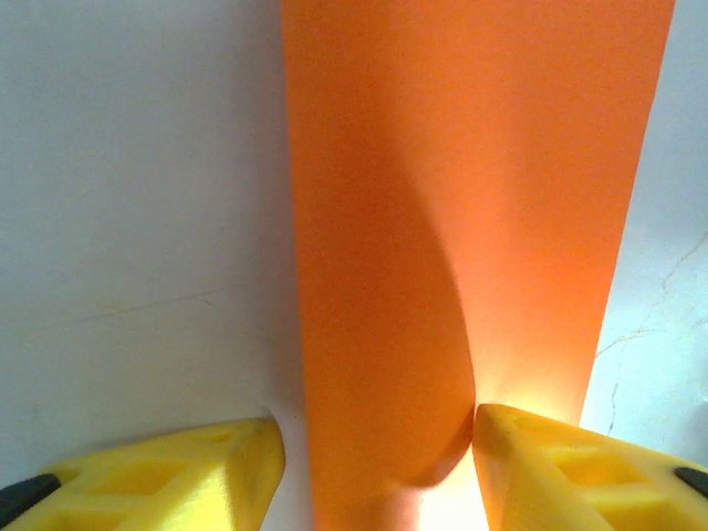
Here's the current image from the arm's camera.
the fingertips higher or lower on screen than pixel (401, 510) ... higher
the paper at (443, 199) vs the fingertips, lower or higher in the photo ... higher
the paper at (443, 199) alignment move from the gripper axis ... right by 1.6 cm; up by 4.7 cm
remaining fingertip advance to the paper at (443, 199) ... 1.3 cm
